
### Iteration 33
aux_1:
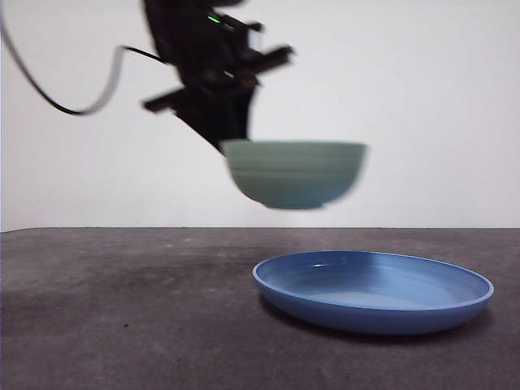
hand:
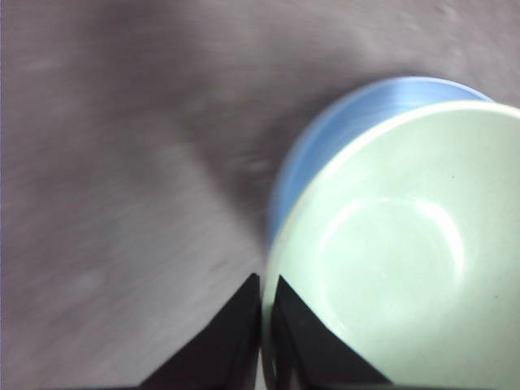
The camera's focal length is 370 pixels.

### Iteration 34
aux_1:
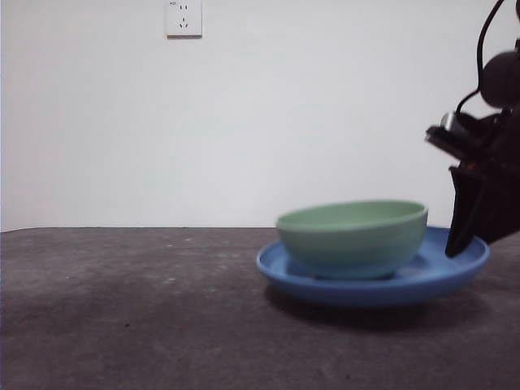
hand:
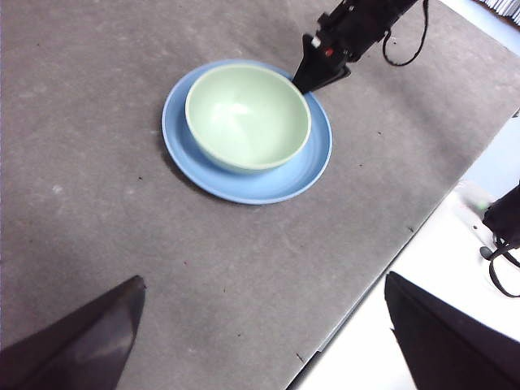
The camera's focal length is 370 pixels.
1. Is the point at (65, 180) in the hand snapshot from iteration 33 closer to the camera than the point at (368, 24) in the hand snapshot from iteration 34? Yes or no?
Yes
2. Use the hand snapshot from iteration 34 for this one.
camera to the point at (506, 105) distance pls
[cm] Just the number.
69
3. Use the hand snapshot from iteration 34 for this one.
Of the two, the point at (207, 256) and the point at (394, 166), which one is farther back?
point at (394, 166)
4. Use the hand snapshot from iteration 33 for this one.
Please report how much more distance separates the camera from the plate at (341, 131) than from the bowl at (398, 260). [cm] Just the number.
8
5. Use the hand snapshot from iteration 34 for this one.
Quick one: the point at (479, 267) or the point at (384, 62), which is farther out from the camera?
point at (384, 62)
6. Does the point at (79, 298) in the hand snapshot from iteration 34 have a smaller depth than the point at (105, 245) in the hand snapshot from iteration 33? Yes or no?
No
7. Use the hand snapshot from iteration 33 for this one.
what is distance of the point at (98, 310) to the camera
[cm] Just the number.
23
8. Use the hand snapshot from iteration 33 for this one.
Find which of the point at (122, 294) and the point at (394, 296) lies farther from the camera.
point at (122, 294)
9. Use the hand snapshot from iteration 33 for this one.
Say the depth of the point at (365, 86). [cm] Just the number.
26
